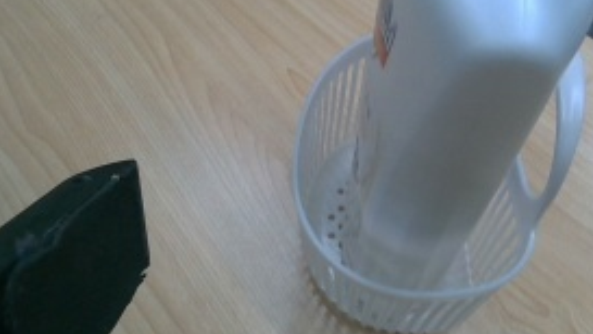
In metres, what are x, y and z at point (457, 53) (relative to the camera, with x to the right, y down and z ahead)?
(0.034, -0.024, 0.096)

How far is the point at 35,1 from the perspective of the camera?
396 millimetres

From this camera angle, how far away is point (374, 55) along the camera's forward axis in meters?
0.144

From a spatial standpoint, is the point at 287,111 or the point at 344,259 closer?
the point at 344,259

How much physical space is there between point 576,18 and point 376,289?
0.108 meters

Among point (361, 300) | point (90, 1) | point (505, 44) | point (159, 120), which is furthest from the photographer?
point (90, 1)

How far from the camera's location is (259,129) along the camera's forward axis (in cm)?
31.7

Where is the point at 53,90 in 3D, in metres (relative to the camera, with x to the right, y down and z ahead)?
(-0.170, -0.054, 0.342)

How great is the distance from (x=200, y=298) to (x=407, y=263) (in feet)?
0.402

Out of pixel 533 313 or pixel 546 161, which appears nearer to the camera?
pixel 533 313

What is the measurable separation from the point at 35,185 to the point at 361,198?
0.713 ft

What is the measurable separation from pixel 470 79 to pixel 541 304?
0.200 m

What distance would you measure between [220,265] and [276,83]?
0.138m

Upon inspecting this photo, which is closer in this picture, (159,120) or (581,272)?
(581,272)

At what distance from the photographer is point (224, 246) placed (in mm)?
274

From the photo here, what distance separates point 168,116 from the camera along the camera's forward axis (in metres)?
0.326

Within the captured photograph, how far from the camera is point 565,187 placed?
0.938 feet

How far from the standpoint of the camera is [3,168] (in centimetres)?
30.9

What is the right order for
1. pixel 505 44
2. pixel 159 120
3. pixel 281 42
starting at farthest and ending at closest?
pixel 281 42 > pixel 159 120 > pixel 505 44

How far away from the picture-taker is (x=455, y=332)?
242mm

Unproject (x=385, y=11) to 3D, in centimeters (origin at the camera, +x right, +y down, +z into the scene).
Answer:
(2.4, -4.2, 12.5)

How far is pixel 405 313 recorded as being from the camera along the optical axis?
0.199m

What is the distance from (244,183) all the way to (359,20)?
6.74 inches
